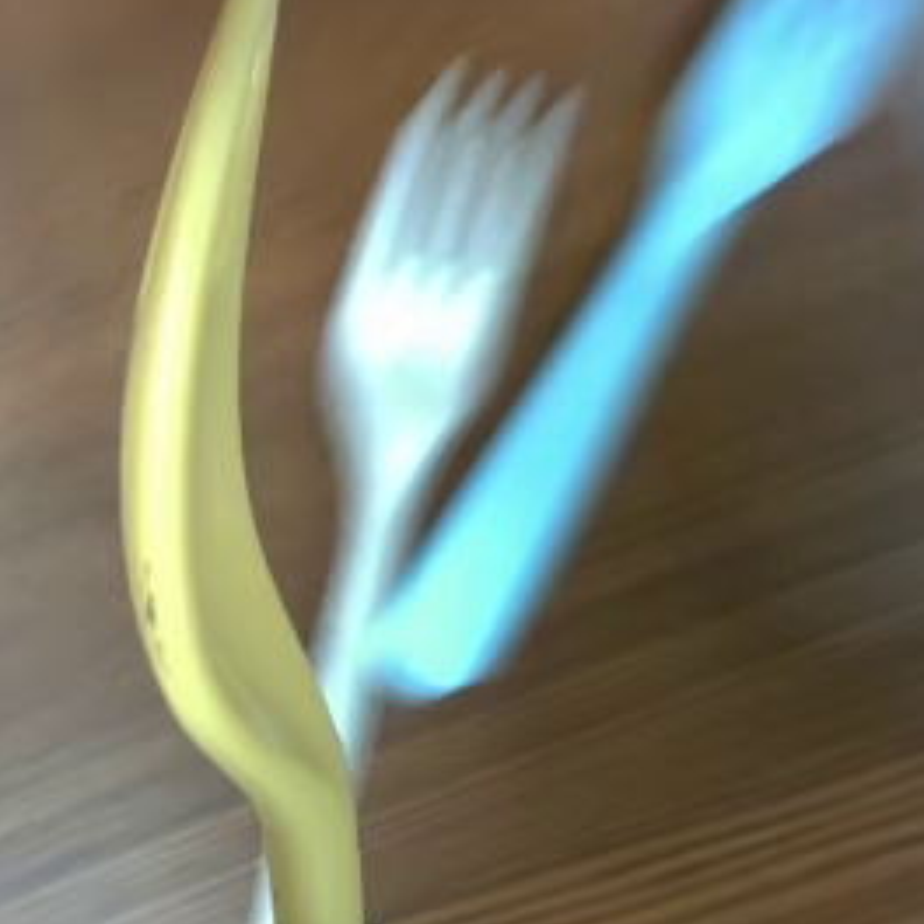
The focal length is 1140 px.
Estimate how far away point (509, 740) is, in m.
0.235
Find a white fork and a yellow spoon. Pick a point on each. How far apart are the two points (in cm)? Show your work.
White fork: at (474, 166), depth ≈ 20.0 cm
Yellow spoon: at (232, 670), depth ≈ 8.7 cm
Difference across the image ≈ 8.7 cm
Depth difference = 20.0 − 8.7 = 11.3 cm
Total distance = √(difference across the image² + depth difference²) = √(8.7² + 11.3²) = 14.3 cm
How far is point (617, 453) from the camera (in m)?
0.218
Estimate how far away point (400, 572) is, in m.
0.221
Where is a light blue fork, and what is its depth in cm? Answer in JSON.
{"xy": [792, 68], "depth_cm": 19.9}
